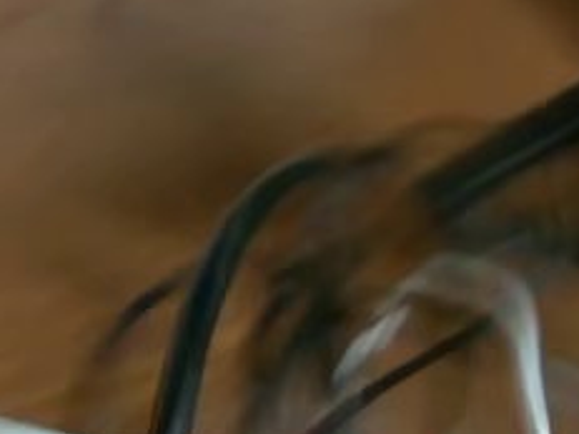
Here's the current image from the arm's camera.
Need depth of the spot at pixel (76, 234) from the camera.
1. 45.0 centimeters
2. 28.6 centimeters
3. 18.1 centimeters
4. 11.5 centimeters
1
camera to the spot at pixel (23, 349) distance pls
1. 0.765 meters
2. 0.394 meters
2
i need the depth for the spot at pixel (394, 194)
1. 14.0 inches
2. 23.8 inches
2
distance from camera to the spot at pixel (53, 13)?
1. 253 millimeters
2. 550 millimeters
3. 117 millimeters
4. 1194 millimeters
2
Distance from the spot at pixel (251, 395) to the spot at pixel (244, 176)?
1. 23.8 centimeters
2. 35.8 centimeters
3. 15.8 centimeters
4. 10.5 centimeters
3
